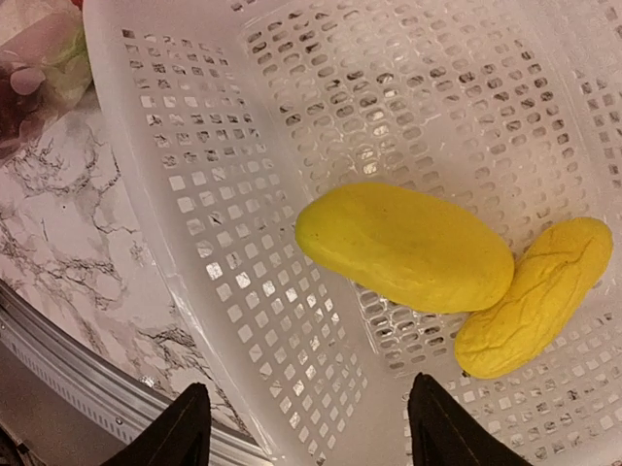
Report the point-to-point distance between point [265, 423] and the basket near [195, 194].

Approximately 108 mm

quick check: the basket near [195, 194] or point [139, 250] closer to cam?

The basket near [195, 194]

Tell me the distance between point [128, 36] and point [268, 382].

Approximately 180 mm

